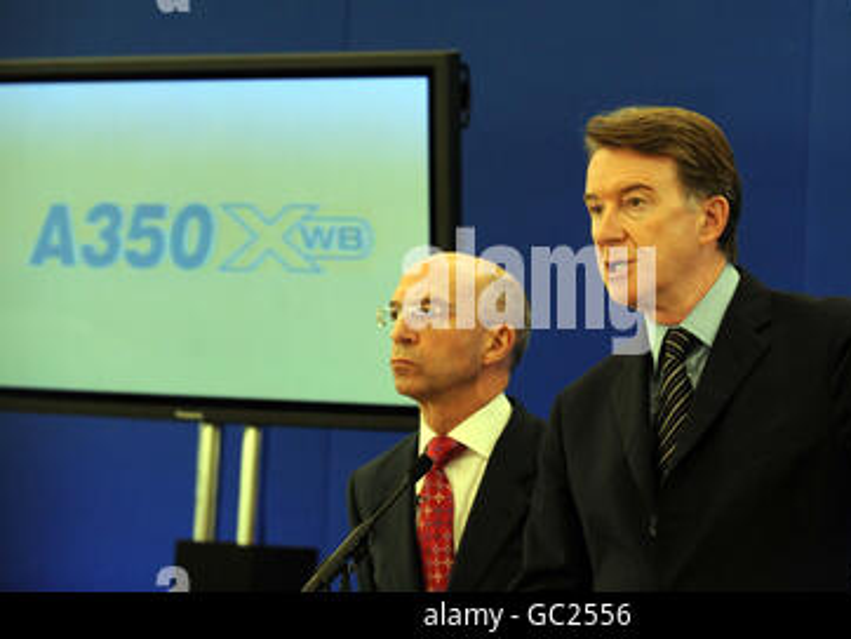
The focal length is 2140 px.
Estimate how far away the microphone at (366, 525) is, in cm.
261.3
